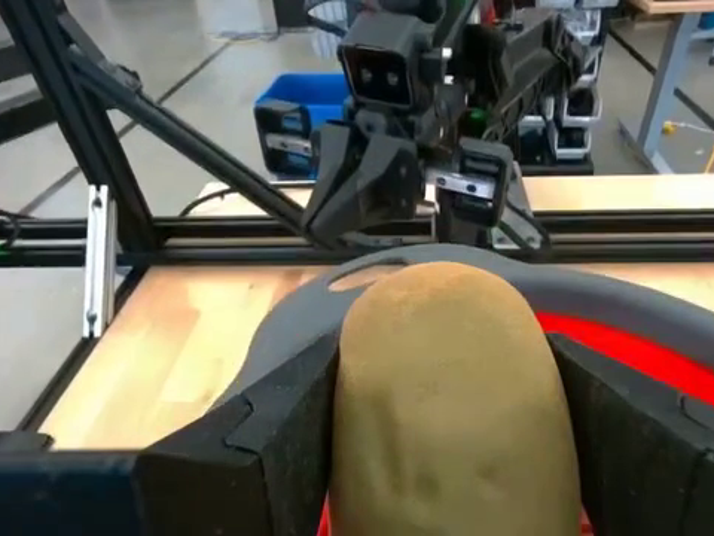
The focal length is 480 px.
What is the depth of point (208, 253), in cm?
54.6
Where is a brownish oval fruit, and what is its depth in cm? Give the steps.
Pixel: (446, 390)
Endpoints: (335, 399), (565, 399)
Size in pixels = 565 - 335 = 230 px
True size ~ 4.3 cm
Depth = focal length * true size / size in pixels = 480 * 4.3 / 230 = 9.0 cm
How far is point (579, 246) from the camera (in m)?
0.518
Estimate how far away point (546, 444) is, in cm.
8.3
